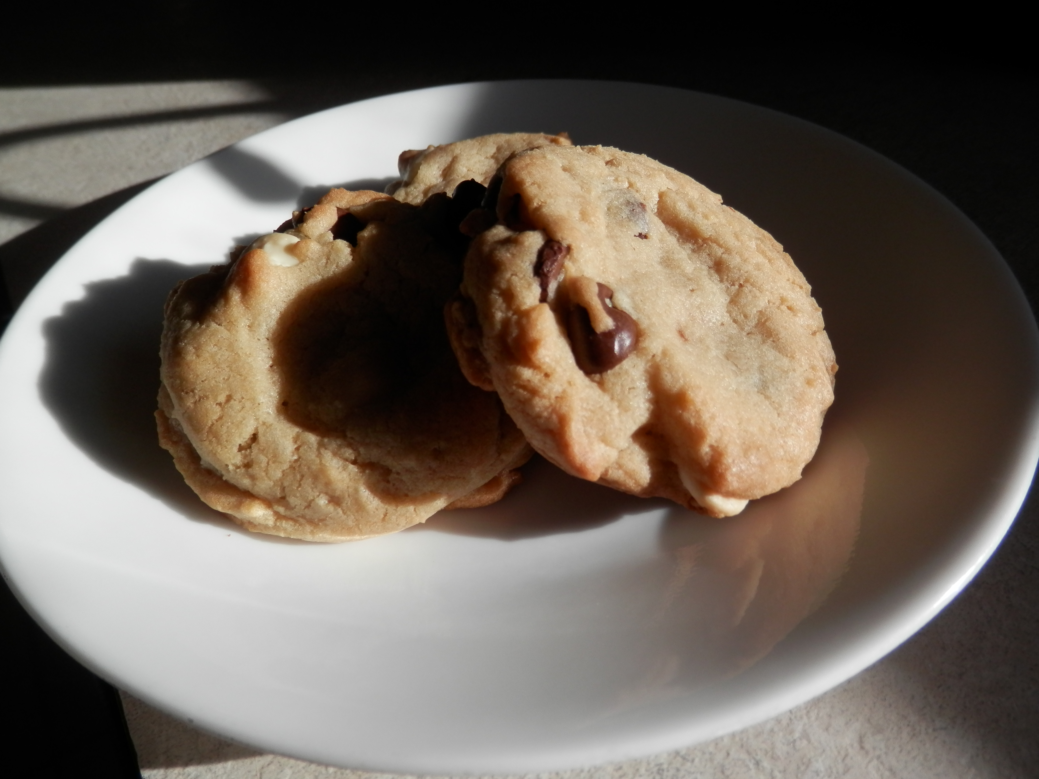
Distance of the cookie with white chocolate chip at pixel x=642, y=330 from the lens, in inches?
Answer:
8.5
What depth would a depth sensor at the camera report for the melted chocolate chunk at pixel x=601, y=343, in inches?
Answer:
8.2
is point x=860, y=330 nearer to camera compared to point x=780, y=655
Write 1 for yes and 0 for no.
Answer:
0
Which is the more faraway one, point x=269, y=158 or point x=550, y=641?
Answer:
point x=269, y=158
